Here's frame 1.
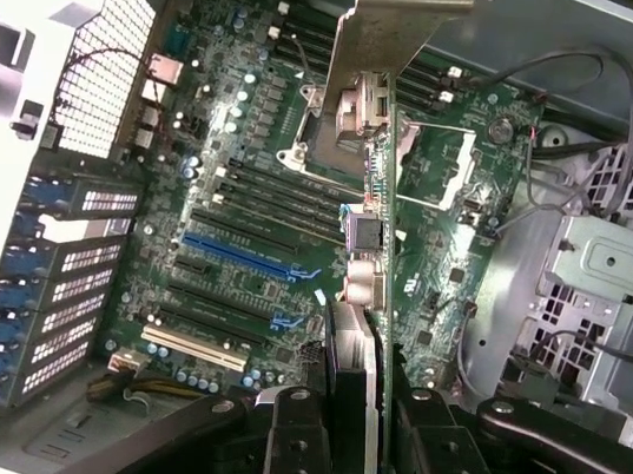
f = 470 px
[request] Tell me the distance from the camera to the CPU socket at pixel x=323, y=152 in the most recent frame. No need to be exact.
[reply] Estimated at 374 millimetres.
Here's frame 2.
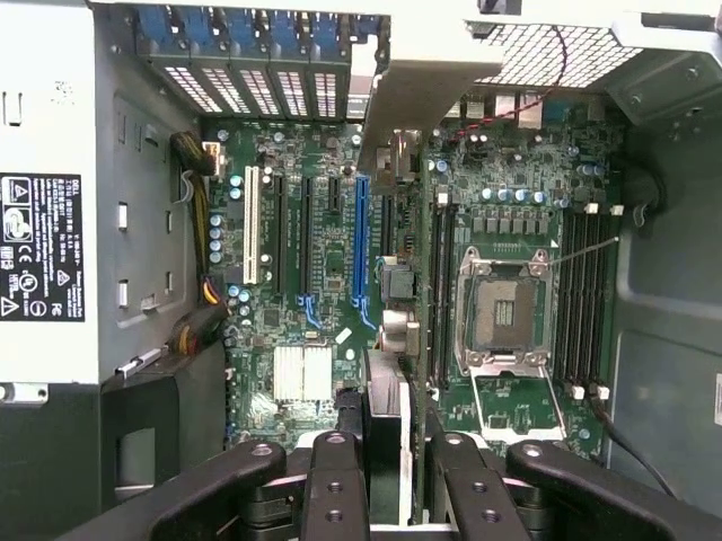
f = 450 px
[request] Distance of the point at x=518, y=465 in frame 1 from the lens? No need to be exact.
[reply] The point at x=518, y=465 in frame 1 sits about 97 millimetres away.
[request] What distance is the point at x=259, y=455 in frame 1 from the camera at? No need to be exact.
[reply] That's 100 millimetres.
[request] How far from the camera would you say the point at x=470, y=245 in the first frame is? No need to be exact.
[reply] 382 millimetres from the camera.
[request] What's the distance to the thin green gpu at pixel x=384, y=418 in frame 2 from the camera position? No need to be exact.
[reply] That's 116 millimetres.
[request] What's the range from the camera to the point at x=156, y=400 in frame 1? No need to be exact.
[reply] About 359 millimetres.
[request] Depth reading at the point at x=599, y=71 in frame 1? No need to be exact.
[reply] Close to 303 millimetres.
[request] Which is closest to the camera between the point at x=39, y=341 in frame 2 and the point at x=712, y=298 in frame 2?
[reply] The nearer one is the point at x=39, y=341 in frame 2.
